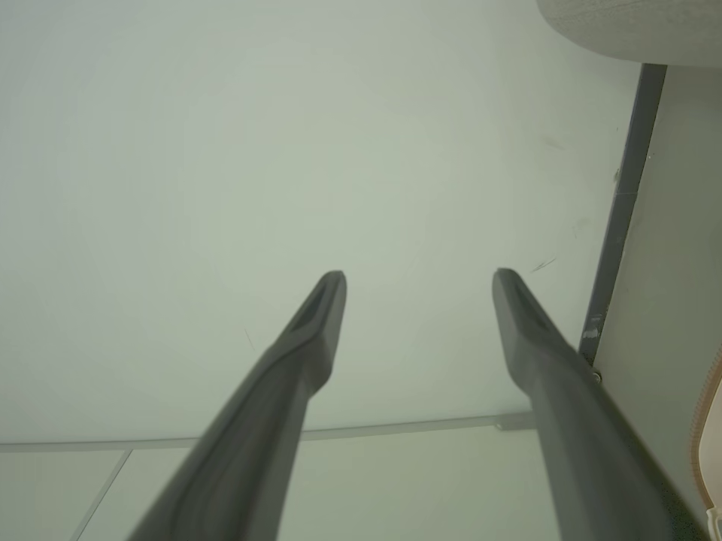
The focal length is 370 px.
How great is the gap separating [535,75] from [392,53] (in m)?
0.256

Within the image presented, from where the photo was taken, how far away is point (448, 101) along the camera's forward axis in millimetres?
669

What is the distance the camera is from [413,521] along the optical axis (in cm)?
83.8

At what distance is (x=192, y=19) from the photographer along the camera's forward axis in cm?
61.6

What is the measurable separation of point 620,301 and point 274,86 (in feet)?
2.807

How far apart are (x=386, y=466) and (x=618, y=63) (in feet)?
3.464

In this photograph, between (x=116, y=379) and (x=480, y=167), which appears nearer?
(x=480, y=167)

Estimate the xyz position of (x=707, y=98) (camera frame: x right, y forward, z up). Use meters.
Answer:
(0.553, 0.537, 0.279)

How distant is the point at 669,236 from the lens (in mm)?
638

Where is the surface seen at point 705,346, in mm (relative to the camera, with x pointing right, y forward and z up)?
(594, 560, -130)

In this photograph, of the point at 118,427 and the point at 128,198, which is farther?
the point at 118,427

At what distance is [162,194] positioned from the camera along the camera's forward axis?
75.5cm

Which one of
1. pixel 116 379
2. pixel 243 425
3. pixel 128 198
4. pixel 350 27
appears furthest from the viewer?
pixel 116 379

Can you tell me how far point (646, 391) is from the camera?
718 mm

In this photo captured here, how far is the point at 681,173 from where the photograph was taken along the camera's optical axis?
0.603 metres

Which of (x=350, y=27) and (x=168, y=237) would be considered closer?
(x=350, y=27)

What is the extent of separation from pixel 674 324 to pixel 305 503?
94.3 centimetres

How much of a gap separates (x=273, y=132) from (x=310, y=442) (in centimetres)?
86.0

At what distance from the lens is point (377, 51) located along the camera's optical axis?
0.637m

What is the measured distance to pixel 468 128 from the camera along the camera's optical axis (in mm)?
689

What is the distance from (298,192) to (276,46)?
24.2cm

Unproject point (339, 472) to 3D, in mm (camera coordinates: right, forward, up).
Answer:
(-61, 990, -557)

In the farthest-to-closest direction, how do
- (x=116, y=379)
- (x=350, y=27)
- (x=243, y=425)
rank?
(x=116, y=379) > (x=350, y=27) > (x=243, y=425)
